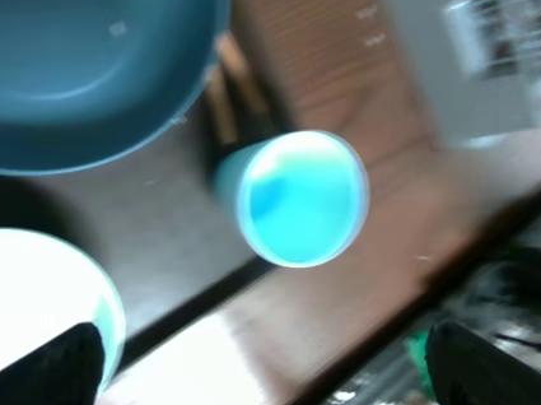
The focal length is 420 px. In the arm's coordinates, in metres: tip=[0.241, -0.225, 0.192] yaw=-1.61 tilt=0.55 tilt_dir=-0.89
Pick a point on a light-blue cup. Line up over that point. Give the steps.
Light-blue cup: at (292, 184)
Where the gripper would land: (140, 218)
Error right in the image ≈ 0.104 m
Error up in the image ≈ 0.022 m
Image right, in the arm's axes = (cos(yaw), sin(yaw)) = (cos(-1.61), sin(-1.61)) = (-0.039, -0.999)
Image up, in the arm's axes = (-sin(yaw), cos(yaw)) = (0.999, -0.039)
Move = error right × image right + error up × image up = 0.104 × (-0.039, -0.999) + 0.022 × (0.999, -0.039) = (0.018, -0.105) m
Goal = tip + move = (0.241, -0.225) + (0.018, -0.105) = (0.259, -0.330) m
Length of the move = √(0.018² + (-0.105)²) = 0.107 m
Lined up before the move (within 0.02 m)? 0.107 ≥ 0.02, so no
